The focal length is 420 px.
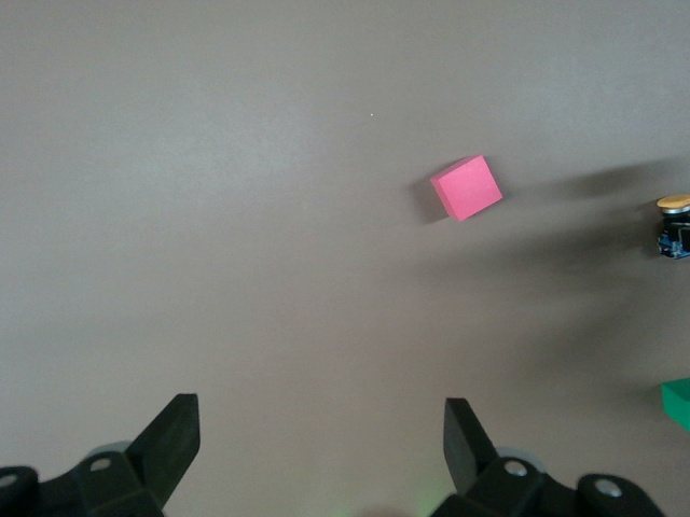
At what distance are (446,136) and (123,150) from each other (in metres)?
0.44

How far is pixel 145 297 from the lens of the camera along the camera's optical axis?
61.3 centimetres

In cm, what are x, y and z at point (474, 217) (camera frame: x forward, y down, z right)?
(57.0, -6.3, 17.3)

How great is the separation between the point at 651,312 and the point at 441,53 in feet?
1.53

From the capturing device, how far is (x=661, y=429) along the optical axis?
0.63 meters

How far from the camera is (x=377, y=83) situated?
1.764 feet

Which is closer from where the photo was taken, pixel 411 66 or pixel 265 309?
pixel 411 66

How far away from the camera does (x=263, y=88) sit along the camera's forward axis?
54.5 cm

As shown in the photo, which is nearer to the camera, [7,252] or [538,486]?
[538,486]

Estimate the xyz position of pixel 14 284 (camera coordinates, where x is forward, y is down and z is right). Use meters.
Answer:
(0.617, 0.032, -0.497)

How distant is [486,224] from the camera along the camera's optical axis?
572mm

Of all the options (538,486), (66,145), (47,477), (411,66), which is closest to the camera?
(538,486)

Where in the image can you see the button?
[676,224]

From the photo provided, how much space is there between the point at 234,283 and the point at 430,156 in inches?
12.86

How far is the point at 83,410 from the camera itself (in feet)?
2.16

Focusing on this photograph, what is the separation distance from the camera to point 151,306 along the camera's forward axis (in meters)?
0.62

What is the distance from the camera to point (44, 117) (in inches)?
22.15

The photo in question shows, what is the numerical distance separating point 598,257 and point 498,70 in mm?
289

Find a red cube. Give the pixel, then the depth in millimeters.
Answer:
[468, 186], 504 millimeters
